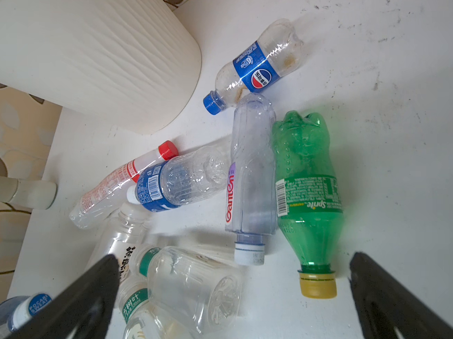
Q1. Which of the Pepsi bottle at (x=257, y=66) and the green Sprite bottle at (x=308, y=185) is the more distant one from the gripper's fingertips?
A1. The Pepsi bottle

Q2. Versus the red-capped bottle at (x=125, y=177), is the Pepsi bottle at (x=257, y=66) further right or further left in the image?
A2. Right

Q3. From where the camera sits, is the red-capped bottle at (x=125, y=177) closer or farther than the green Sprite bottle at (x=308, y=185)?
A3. Farther

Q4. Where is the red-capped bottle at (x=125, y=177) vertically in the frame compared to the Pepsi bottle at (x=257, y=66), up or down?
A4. Down

